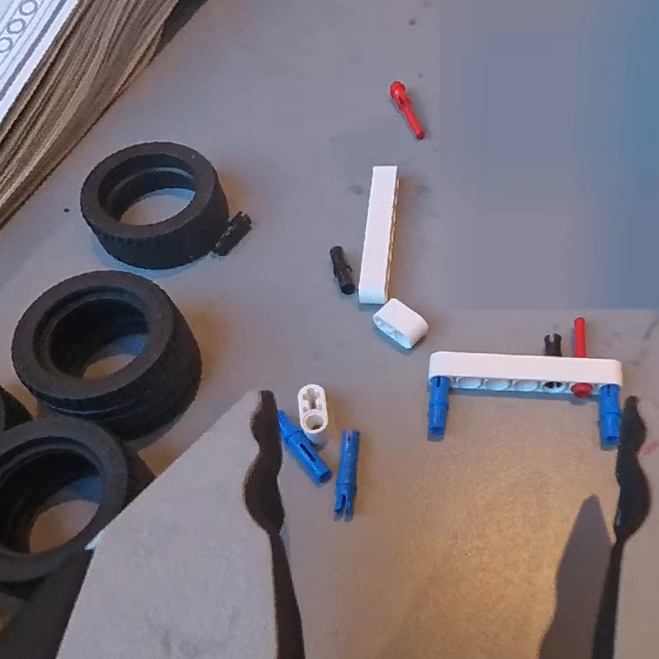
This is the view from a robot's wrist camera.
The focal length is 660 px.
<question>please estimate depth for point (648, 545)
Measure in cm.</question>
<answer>8 cm from the camera.</answer>
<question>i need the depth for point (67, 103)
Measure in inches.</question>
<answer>It's about 10 in away.</answer>
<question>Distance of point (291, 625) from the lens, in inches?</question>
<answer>Estimated at 3 in.</answer>
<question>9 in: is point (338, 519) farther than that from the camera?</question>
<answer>no</answer>
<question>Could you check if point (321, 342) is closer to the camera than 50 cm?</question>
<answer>yes</answer>
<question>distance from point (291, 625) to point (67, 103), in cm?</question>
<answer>approx 23 cm</answer>
